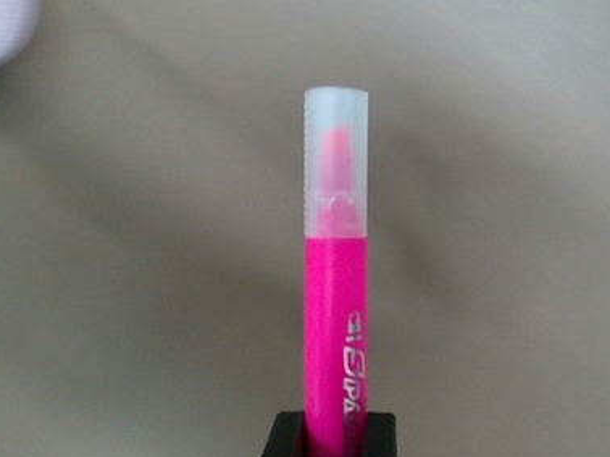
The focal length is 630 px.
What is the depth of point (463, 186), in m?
0.281
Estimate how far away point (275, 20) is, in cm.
26.9
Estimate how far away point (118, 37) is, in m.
0.279
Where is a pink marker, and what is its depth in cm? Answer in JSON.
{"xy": [334, 352], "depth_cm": 14.9}
